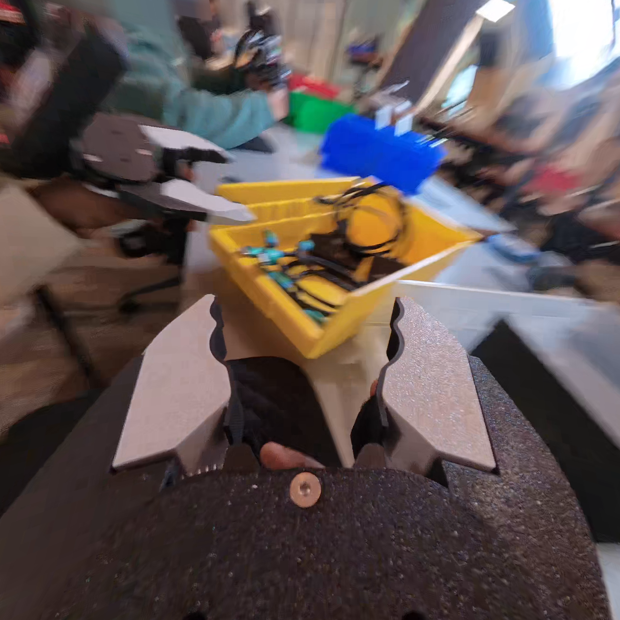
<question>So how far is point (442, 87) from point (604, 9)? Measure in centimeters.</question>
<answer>Approx. 332 cm</answer>
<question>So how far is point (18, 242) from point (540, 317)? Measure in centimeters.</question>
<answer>Approx. 52 cm</answer>
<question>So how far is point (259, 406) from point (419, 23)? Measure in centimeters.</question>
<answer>Approx. 122 cm</answer>
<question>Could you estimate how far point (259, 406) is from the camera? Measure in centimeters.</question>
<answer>Approx. 21 cm</answer>
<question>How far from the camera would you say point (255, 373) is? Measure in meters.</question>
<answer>Approx. 0.23 m</answer>
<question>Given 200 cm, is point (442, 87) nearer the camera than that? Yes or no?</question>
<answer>No</answer>
